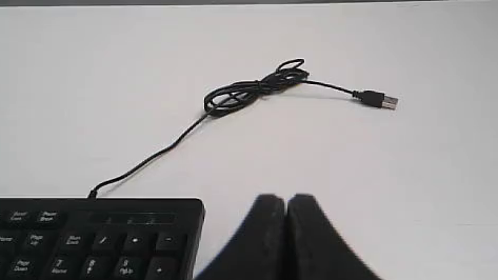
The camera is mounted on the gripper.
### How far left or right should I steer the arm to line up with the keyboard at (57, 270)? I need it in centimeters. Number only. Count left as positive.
+12.6

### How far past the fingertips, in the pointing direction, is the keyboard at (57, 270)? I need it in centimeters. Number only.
15.0

